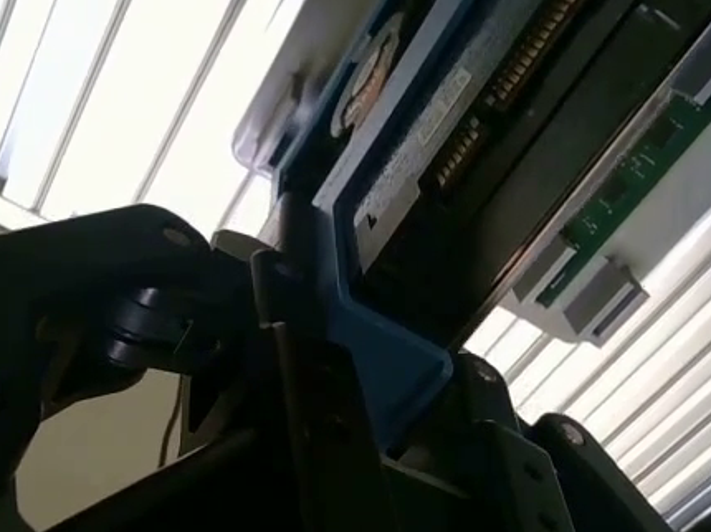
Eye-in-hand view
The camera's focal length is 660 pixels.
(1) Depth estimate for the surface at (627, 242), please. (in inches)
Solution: Close to 13 inches.
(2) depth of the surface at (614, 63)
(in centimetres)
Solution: About 11 centimetres.
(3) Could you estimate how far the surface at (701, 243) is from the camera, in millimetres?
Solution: The surface at (701, 243) sits about 330 millimetres away.
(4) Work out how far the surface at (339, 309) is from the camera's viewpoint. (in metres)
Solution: It's about 0.12 metres away.
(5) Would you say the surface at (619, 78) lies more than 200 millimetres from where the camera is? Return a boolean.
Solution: False
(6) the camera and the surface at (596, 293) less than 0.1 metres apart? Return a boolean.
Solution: False
